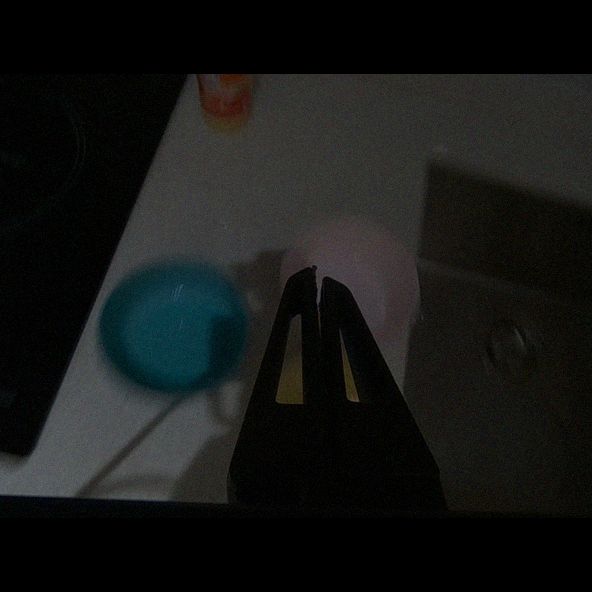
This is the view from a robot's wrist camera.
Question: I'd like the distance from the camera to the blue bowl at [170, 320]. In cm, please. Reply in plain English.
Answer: The blue bowl at [170, 320] is at a depth of 31.3 cm.

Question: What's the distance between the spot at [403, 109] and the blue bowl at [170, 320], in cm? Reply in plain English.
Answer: distance from the spot at [403, 109] to the blue bowl at [170, 320] is roughly 35.2 cm

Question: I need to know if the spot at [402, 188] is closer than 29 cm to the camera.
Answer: No

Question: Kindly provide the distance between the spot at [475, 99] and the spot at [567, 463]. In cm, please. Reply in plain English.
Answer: The distance of the spot at [475, 99] from the spot at [567, 463] is about 50.8 cm.

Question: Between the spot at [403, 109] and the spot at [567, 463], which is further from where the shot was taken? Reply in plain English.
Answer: Of the pair the spot at [567, 463] and the spot at [403, 109], the one farther out is the spot at [567, 463].

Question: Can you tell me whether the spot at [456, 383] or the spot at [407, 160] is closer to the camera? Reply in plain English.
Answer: When the spot at [456, 383] and the spot at [407, 160] are compared by distance to the camera, the closer is the spot at [407, 160].

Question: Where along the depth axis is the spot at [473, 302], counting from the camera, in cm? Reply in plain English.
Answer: Looking through the camera, the spot at [473, 302] is about 64.8 cm away.

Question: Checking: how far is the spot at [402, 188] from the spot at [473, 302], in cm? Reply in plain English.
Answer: A string stretched from the spot at [402, 188] to the spot at [473, 302] would measure 30.9 cm.

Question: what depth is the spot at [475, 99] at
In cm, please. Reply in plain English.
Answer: The spot at [475, 99] has a depth from the camera of 49.5 cm.

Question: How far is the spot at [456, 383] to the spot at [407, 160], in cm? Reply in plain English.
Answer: The distance separating the spot at [456, 383] and the spot at [407, 160] is roughly 33.5 cm.

